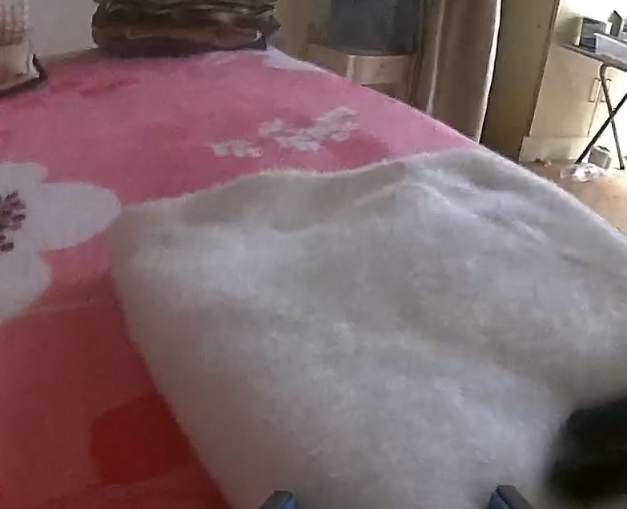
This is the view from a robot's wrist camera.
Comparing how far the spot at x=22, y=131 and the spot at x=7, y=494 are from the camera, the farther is the spot at x=22, y=131.
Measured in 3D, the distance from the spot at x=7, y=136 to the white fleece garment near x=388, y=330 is 20 in.
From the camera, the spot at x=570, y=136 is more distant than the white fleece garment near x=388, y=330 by 74 in.
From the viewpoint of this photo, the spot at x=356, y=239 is 11 in away.
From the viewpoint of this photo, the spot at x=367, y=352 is 8 in away.
